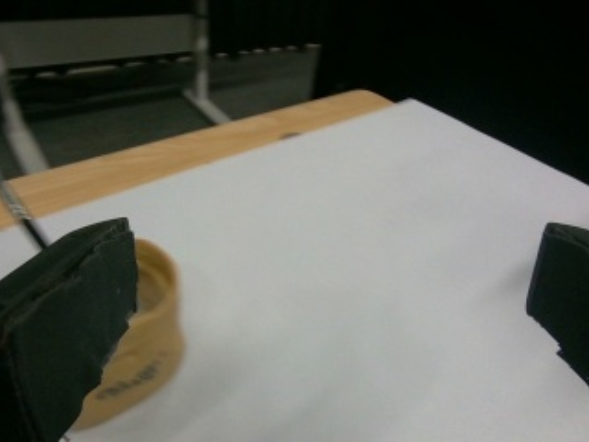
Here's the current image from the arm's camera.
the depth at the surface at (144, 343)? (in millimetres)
around 201 mm
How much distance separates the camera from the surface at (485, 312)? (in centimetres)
around 33.2 cm
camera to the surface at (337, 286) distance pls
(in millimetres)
around 330 mm
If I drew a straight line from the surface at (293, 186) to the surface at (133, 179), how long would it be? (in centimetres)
around 17.2 cm
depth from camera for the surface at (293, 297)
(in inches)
around 12.3 in
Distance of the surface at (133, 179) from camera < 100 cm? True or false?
true
